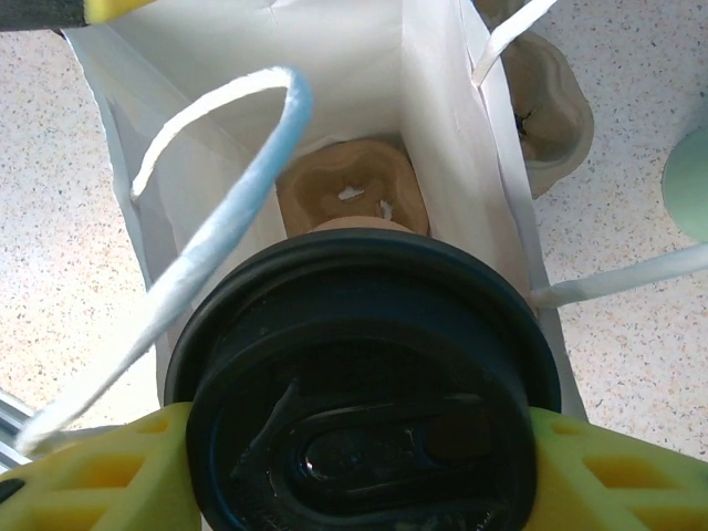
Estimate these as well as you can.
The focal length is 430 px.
- From where this photo was taken, how far away is the point at (461,447)? A rough figure will do.
- Depth: 84 mm.
- Estimate how far from the lens the point at (96,459) is. A rough figure will do.
- Around 71 mm.
- Check if the point at (663,151) is closer to camera than the point at (379,95).
- nope
- Please give distance of the point at (663,151) from the point at (96,459). A rough figure will do.
- Around 434 mm.
- camera to the point at (401,256) distance pls
A rough figure will do.
- Close to 83 mm.
